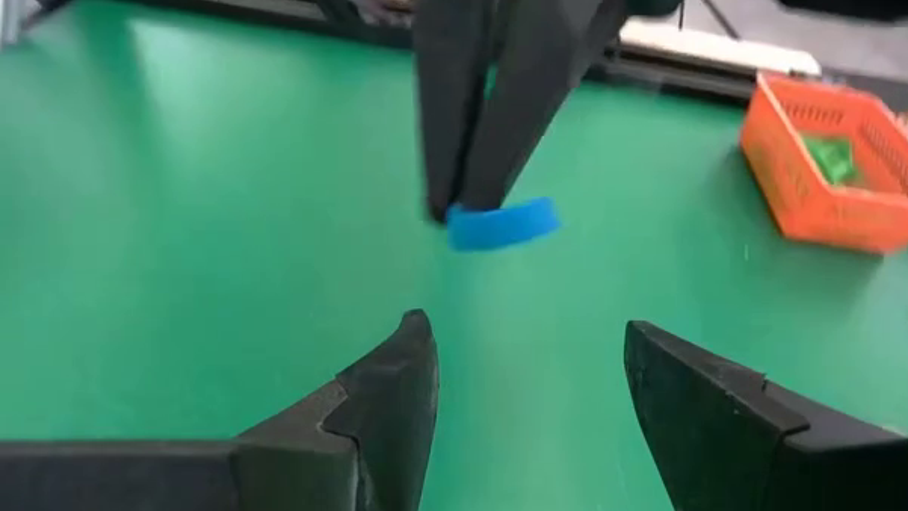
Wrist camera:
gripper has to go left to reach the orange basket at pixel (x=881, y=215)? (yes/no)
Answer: No
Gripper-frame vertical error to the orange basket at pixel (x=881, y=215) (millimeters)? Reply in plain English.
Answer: It's 37 millimeters down in the gripper's frame.
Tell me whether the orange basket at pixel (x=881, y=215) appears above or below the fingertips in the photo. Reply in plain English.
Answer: The orange basket at pixel (x=881, y=215) appears above the fingertips in the photo.
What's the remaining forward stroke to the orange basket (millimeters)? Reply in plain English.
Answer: Something like 224 millimeters.
